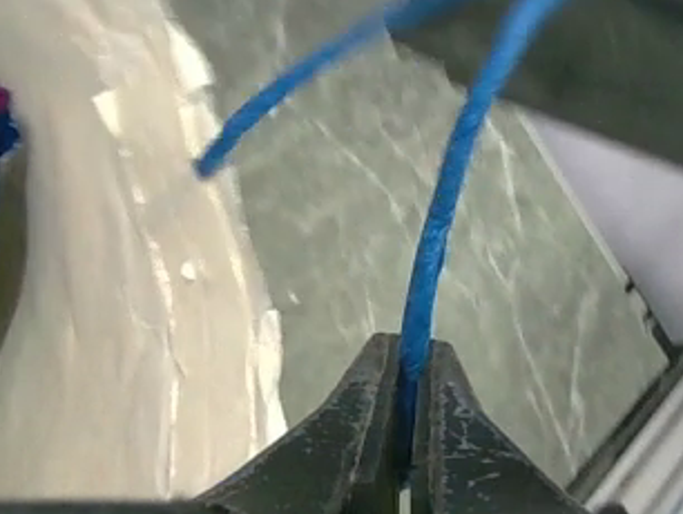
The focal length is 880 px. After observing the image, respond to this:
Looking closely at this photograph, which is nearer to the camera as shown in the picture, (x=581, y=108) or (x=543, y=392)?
(x=581, y=108)

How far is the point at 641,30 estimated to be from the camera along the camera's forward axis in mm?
140

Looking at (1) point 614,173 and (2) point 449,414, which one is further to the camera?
(1) point 614,173

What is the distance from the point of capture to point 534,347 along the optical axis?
1.996ft

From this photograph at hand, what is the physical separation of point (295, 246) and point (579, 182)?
11.15 inches

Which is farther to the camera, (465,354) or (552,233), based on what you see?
(552,233)

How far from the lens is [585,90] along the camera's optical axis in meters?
0.144

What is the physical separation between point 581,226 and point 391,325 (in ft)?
0.686

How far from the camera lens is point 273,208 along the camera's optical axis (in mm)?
534

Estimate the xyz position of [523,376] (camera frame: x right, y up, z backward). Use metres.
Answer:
(0.126, -0.083, -0.595)

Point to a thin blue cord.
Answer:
(451,191)

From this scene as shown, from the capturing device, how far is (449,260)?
59.2cm

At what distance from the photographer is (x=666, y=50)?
13.9 centimetres

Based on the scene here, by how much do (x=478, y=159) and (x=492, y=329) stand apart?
0.419ft

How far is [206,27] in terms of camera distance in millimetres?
549

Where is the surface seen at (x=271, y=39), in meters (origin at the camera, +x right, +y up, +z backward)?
(-0.044, 0.140, -0.572)

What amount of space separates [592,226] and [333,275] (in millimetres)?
251

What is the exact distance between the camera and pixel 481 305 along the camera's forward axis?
0.594 m
